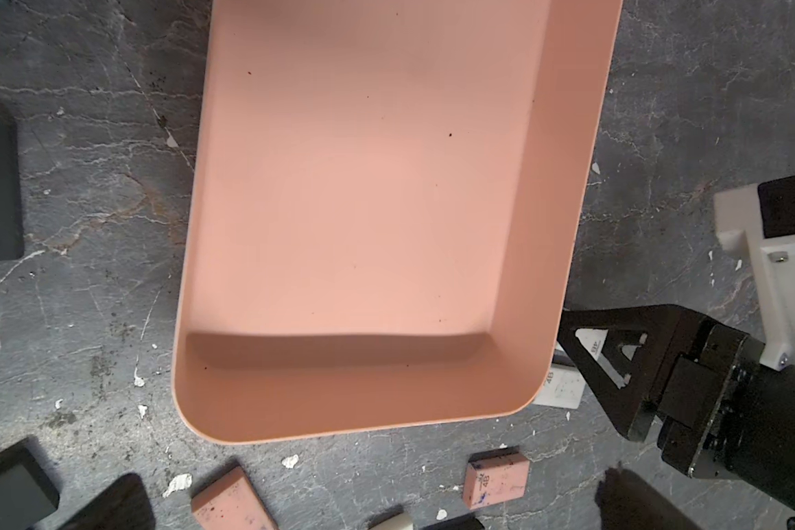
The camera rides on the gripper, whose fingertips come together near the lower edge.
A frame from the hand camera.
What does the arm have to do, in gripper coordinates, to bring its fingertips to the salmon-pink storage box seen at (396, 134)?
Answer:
Right 1.0 cm, then up 3.2 cm, then forward 15.7 cm.
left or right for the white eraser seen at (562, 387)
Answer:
right
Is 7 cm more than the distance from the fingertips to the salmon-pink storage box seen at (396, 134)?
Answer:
No.
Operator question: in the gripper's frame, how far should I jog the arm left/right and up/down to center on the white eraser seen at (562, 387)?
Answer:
Right 12.0 cm, then down 12.5 cm.
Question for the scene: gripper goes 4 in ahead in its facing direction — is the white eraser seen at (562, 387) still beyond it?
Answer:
Yes.
